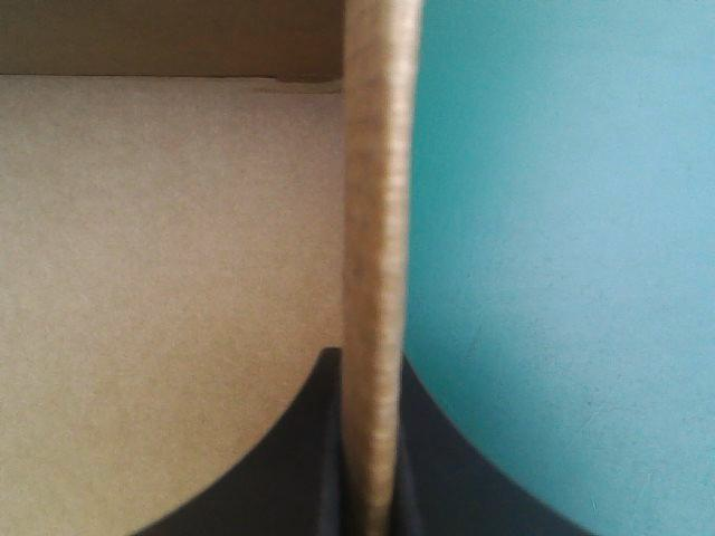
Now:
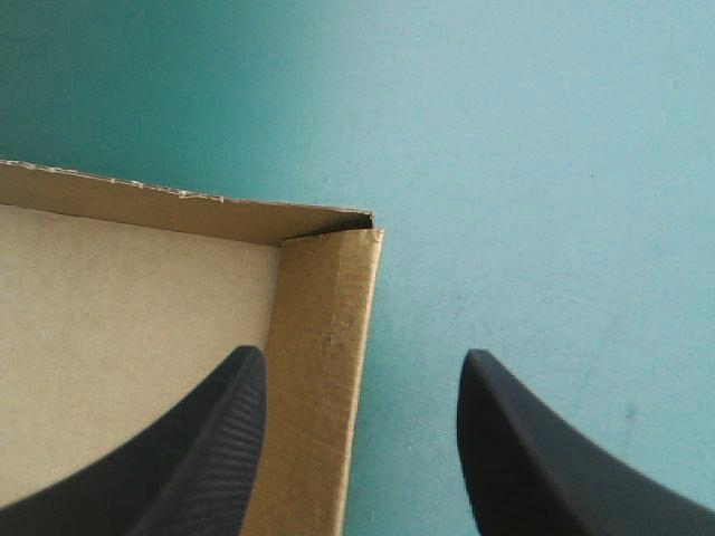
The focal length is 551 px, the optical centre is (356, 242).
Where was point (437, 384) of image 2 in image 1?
[559, 486]
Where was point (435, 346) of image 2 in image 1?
[560, 448]
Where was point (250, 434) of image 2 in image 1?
on the gripper
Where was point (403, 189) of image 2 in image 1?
[542, 292]
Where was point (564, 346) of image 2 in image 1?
[704, 474]
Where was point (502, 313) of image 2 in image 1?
[636, 427]
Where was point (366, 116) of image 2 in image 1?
[514, 223]
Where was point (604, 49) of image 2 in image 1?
out of view
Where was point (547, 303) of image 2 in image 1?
[689, 425]
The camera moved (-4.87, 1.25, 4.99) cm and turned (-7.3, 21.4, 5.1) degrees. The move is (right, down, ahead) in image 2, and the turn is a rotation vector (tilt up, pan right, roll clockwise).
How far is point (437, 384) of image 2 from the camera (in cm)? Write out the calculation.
Same point in image 1: (559, 486)
Lens distortion: small
Without the rotation = (559, 486) rotated by (7.3, -21.4, -5.1) degrees = (356, 385)
Disparity in x = 356 − 437 = -81 px
Pixels from centre = 356 − 356 = 0 px
Depth = (focal length × move right − pixels from centre × move ahead) ÷ disparity = (551 × (-4.87) − 0 × 4.99) ÷ (-81) = (-2683.37 − 0) ÷ (-81) = -2683.37 ÷ (-81) = 33.1 cm
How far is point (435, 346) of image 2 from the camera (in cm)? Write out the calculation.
Same point in image 1: (560, 448)
Lens distortion: small
Without the rotation = (560, 448) rotated by (7.3, -21.4, -5.1) degrees = (355, 352)
Disparity in x = 355 − 435 = -80 px
Pixels from centre = 355 − 356 = -1 px
Depth = (focal length × move right − pixels from centre × move ahead) ÷ disparity = (551 × (-4.87) − (-1) × 4.99) ÷ (-80) = (-2683.37 − (-4.99)) ÷ (-80) = -2678.38 ÷ (-80) = 33.5 cm
